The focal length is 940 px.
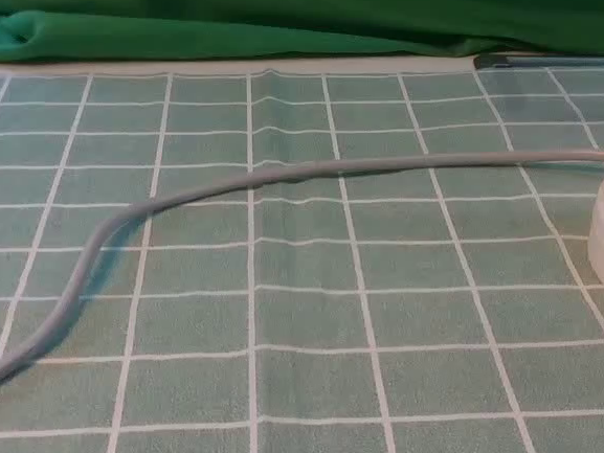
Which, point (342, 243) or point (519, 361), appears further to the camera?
point (342, 243)

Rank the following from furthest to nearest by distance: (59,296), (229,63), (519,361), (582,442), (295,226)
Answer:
(229,63) > (295,226) > (59,296) > (519,361) > (582,442)

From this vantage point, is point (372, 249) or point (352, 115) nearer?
point (372, 249)

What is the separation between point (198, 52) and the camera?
0.607 m

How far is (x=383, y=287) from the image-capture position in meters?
0.403

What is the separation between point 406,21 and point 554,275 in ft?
0.886

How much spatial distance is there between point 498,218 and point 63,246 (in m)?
0.202

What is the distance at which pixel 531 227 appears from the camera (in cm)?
44.2

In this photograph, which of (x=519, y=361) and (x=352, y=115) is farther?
(x=352, y=115)

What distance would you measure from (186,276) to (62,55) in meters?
0.249

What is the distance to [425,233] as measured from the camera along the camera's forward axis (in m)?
0.439

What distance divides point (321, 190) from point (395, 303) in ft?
0.324

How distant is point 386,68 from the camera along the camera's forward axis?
23.58 inches

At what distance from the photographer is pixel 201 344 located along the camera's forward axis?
0.372 metres

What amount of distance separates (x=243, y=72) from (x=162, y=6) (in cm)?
7.8

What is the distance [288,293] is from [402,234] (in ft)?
0.225

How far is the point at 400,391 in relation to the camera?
13.72 inches

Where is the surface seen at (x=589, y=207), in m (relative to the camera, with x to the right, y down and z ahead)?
(0.140, -0.009, 0.456)

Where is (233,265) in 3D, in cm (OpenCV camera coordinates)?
(-3.0, 1.7, 41.8)

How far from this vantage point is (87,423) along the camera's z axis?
1.106 ft

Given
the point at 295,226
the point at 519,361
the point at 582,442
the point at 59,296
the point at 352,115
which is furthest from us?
the point at 352,115

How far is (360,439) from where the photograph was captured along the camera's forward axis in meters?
0.327

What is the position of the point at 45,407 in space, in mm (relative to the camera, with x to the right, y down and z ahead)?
(-92, 66, 344)
